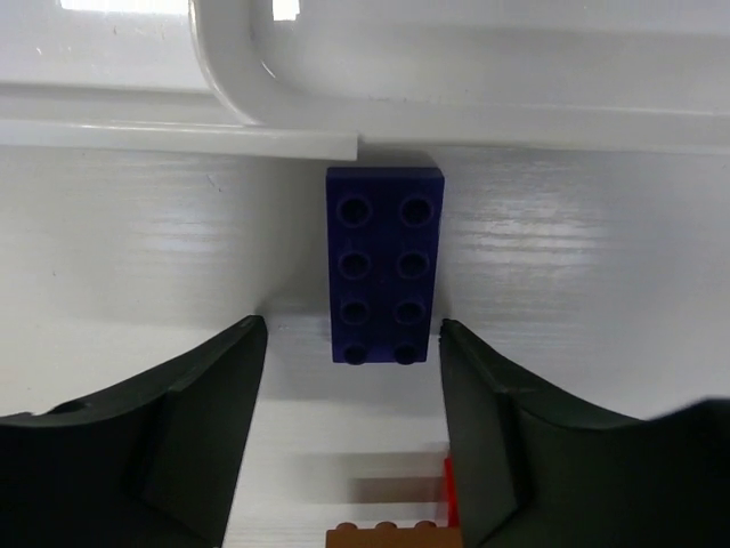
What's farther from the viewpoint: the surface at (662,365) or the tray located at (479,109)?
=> The surface at (662,365) is further away.
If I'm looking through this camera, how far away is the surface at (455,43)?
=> 106 mm or so.
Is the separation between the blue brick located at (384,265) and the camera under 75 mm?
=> Nope.
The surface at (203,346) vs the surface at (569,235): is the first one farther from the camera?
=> Nope.
